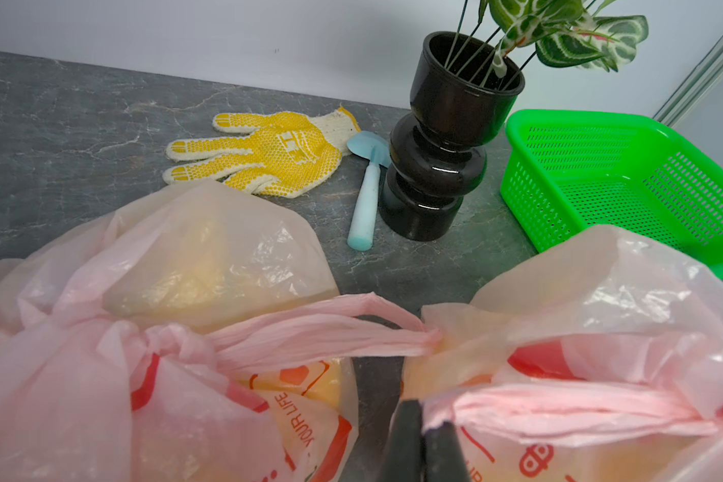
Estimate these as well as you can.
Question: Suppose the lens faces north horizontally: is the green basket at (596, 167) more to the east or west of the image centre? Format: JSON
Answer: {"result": "east"}

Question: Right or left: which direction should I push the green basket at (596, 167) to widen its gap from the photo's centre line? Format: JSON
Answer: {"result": "right"}

